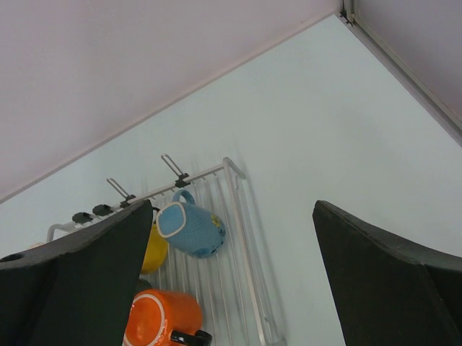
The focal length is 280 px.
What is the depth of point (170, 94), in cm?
74.1
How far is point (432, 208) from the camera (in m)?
0.420
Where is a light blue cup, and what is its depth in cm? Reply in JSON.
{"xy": [193, 230], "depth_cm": 41.2}
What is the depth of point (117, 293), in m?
0.107
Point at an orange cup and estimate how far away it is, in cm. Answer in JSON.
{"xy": [166, 317], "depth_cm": 37.3}
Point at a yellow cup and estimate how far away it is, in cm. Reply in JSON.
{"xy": [157, 245], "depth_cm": 48.6}
